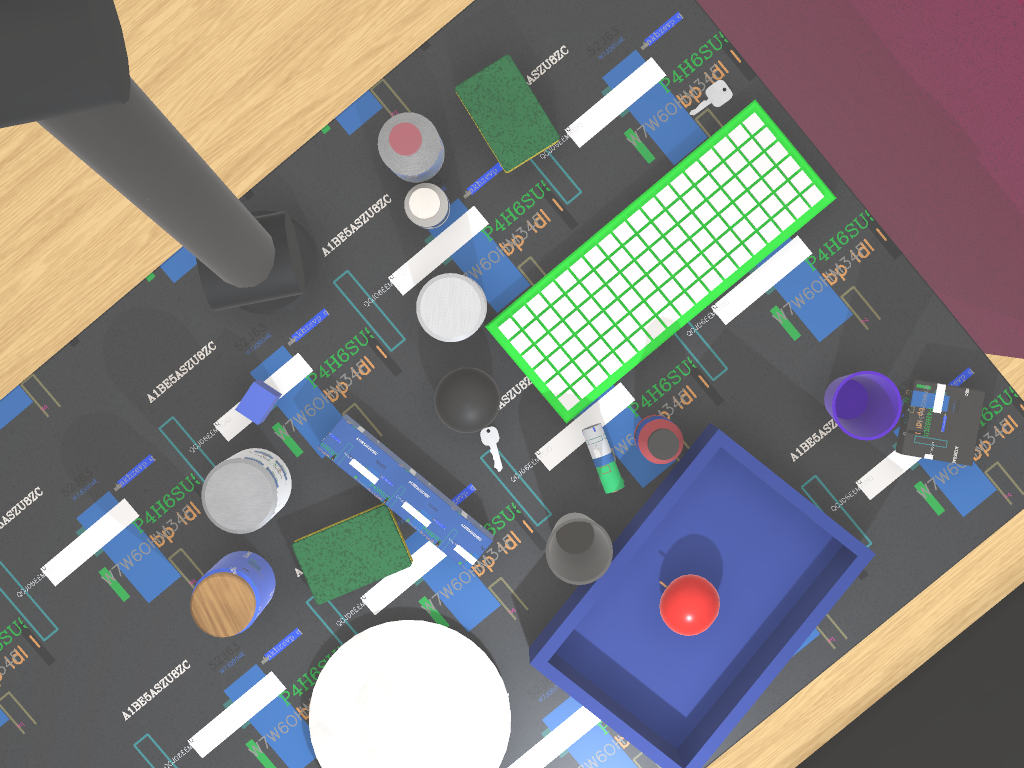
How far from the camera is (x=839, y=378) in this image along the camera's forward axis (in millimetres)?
1675

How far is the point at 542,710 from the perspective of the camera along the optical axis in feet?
5.661

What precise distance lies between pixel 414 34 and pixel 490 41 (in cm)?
79.7

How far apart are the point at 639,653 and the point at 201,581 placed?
45.9 centimetres

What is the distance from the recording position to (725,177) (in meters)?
1.677

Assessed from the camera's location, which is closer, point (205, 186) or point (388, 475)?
point (205, 186)

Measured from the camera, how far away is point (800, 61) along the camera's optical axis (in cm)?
216.3

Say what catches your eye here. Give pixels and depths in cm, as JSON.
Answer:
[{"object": "cup", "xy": [578, 549], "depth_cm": 171.2}, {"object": "key", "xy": [491, 442], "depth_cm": 170.6}]

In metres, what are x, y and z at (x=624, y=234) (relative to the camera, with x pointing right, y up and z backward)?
(0.114, 0.152, -1.680)

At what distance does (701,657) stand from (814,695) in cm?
85.5

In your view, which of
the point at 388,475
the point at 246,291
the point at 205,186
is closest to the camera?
the point at 205,186

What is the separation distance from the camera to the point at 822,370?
67.12 inches

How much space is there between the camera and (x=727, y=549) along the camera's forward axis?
1713 mm

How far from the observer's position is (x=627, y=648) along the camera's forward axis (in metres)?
1.719

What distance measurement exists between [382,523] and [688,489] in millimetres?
317

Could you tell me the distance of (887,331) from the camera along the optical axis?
170.2cm

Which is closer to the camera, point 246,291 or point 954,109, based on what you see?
point 246,291

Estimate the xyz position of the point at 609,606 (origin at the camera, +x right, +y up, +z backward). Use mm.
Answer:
(101, -231, -1716)
